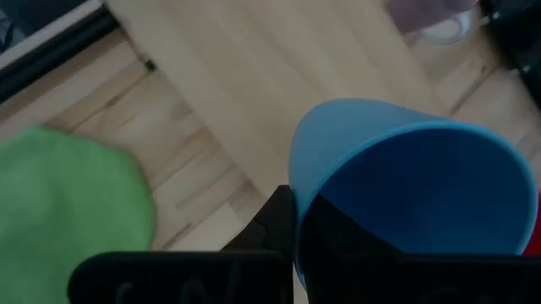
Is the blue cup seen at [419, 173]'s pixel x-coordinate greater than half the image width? Yes
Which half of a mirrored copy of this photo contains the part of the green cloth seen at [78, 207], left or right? Right
